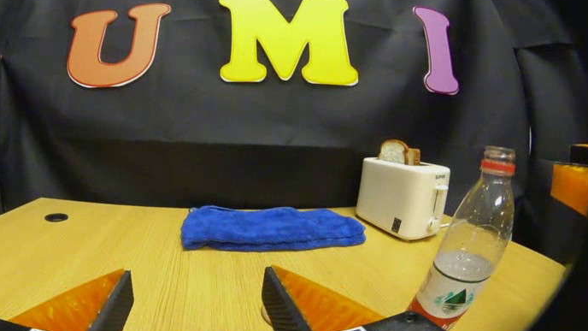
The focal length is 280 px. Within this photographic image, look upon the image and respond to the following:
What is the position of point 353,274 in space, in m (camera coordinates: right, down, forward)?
(0.100, 0.178, 0.377)

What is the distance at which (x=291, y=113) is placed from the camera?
633 mm

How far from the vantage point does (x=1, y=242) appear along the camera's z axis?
0.739 ft

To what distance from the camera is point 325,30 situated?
24.24 inches

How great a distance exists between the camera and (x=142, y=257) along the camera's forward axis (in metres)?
0.340

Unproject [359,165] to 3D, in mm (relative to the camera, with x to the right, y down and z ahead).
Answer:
(168, 0, 685)

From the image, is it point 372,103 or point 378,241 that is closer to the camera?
point 378,241

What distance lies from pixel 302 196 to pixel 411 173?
0.939ft

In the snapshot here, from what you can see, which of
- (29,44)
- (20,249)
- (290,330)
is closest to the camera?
(290,330)

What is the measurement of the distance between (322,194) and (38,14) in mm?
1058

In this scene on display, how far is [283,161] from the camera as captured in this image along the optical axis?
64.3cm

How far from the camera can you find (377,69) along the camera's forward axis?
64.7 cm

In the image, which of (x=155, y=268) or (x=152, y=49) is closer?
(x=155, y=268)

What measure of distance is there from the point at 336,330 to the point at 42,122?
807 mm

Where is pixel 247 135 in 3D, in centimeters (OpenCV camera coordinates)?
(-10.5, -7.8, 61.7)

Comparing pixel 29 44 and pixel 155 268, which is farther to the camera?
pixel 29 44

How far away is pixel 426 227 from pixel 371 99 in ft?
1.183

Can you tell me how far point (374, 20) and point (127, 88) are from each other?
2.256 ft

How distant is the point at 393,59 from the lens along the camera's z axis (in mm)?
649

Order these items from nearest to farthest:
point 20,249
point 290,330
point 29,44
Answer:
1. point 290,330
2. point 20,249
3. point 29,44

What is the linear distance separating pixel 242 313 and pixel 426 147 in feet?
2.169

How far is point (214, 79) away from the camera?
597 mm

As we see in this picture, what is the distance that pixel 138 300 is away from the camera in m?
0.239
